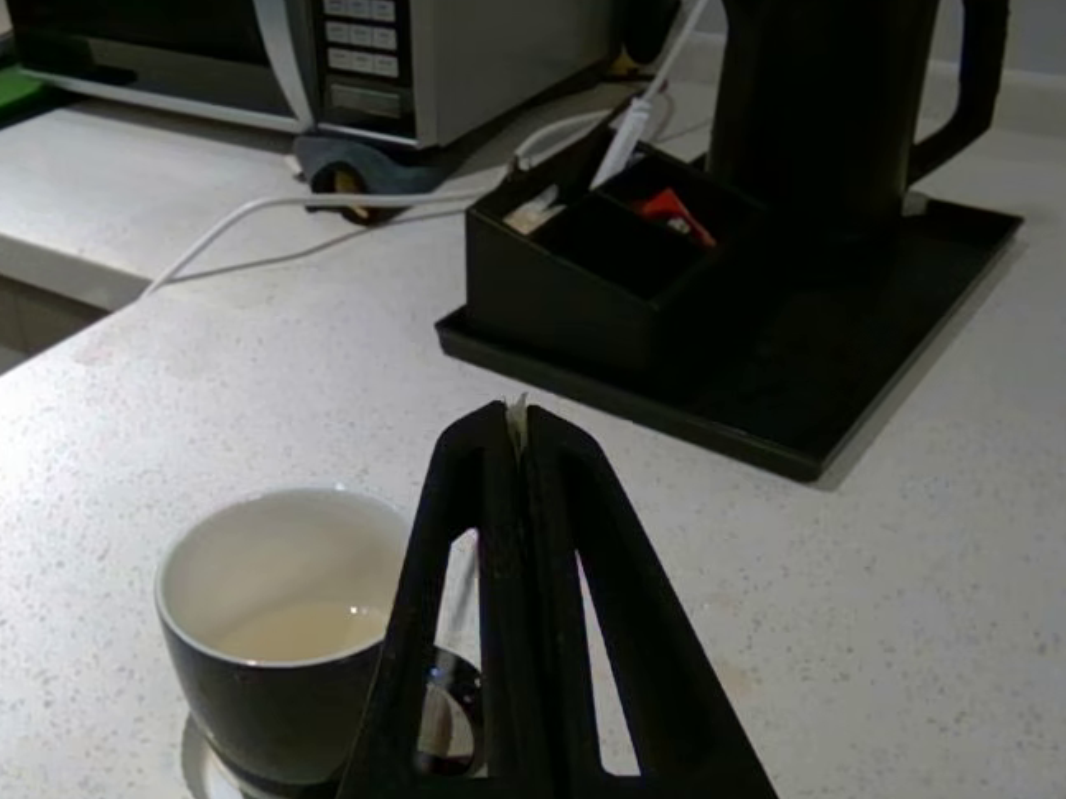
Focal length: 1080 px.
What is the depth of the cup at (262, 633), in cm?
37.5
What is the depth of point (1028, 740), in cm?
40.7
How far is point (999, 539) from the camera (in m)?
0.498
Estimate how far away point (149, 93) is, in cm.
95.0
